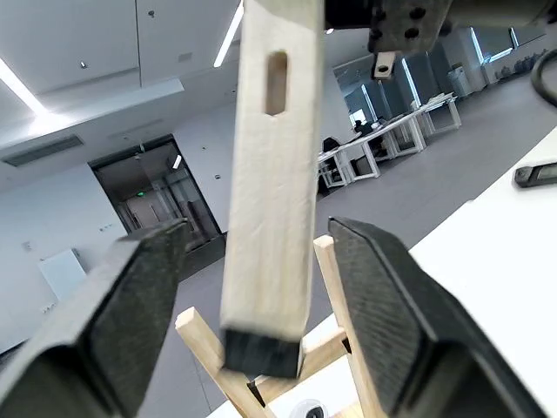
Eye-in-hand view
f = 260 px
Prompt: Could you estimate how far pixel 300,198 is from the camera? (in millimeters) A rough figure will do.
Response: 87 mm

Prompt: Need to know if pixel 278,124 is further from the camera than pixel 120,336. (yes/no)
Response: yes

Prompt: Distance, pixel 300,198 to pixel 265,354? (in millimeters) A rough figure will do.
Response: 52 mm

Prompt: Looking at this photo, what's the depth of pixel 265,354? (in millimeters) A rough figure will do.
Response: 85 mm

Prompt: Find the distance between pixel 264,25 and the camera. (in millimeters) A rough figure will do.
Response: 93 mm

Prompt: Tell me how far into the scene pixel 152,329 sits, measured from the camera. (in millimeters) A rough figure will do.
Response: 74 mm

